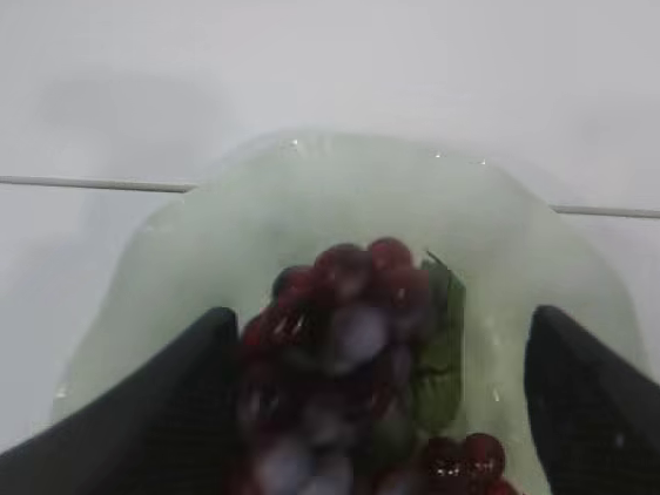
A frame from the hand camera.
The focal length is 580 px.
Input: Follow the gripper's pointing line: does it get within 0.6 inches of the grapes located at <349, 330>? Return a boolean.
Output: False
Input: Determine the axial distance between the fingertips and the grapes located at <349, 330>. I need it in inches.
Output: 2.0
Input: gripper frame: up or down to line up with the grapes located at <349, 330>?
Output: down
